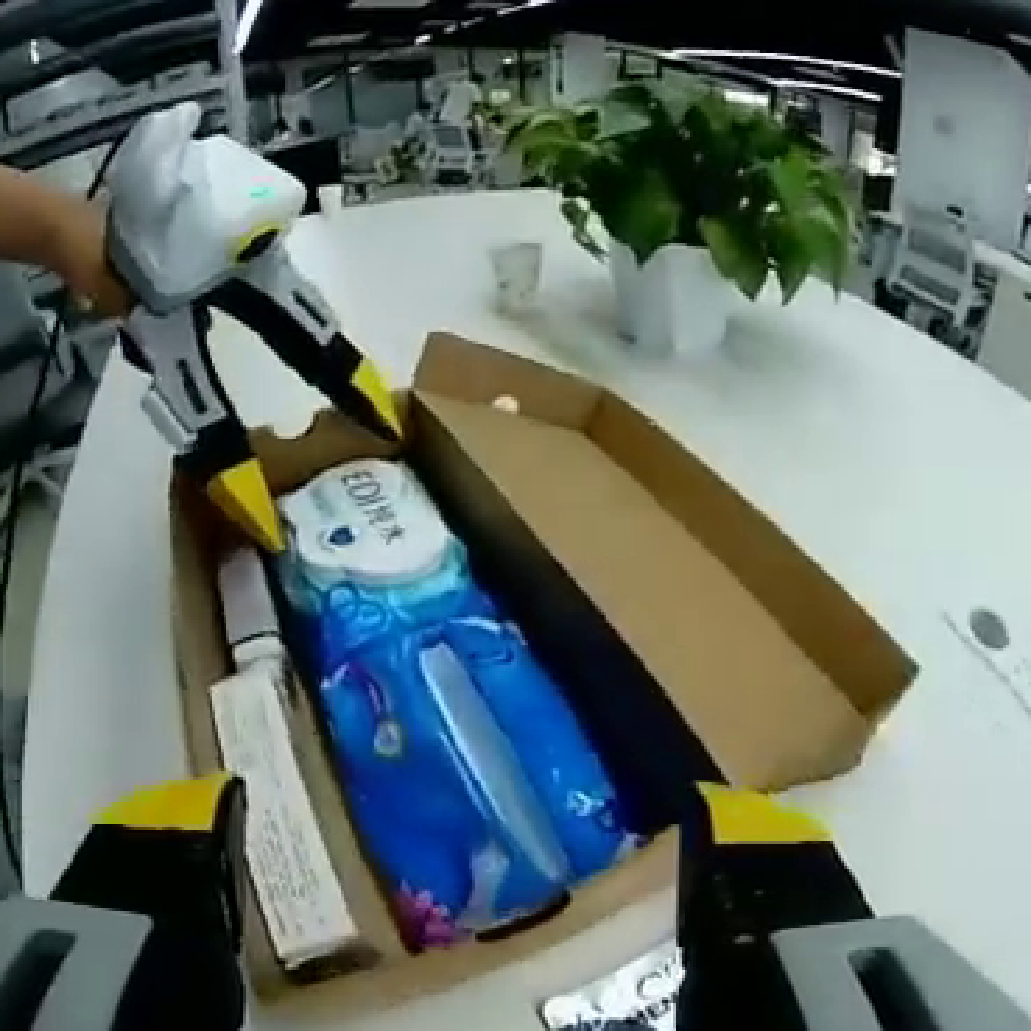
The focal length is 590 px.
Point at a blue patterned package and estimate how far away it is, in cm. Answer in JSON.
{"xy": [476, 786], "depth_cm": 18.9}
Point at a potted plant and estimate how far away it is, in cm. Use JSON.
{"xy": [699, 188], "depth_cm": 45.7}
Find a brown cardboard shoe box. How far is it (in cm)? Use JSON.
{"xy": [705, 655], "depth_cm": 22.4}
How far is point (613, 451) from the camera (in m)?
0.414
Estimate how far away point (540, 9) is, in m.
4.578
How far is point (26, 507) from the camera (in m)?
1.717
